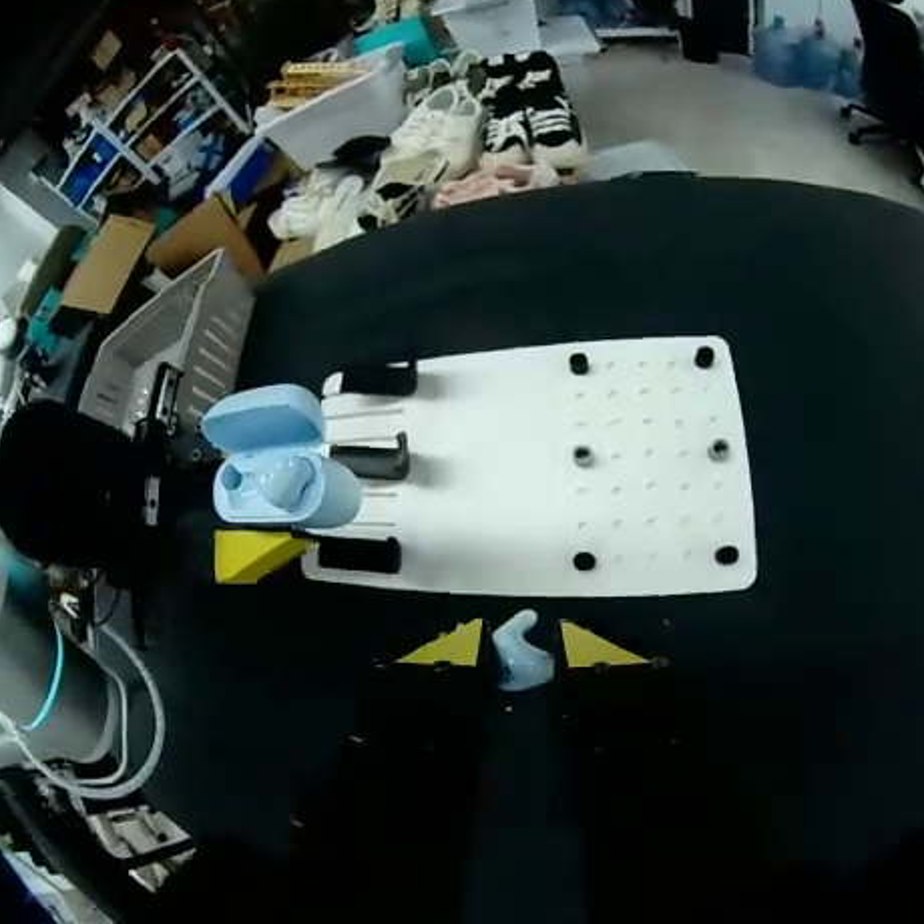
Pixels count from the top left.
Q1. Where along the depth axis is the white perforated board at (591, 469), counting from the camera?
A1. The depth is 24.7 centimetres.

